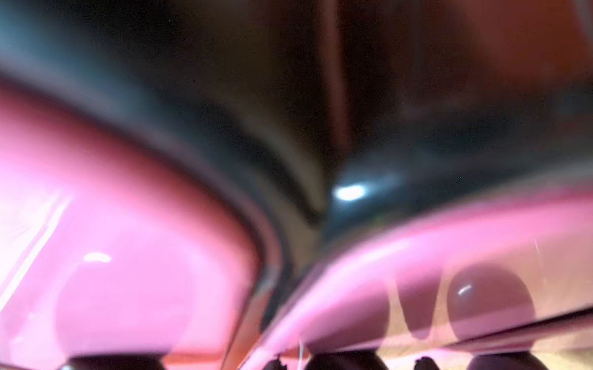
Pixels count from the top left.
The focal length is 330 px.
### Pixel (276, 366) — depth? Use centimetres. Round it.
9 cm

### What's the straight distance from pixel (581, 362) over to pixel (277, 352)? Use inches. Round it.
4 in

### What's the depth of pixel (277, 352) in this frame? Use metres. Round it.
0.10 m

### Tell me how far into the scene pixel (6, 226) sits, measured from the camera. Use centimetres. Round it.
5 cm

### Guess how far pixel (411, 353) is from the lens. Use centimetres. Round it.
11 cm

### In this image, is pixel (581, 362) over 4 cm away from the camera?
Yes

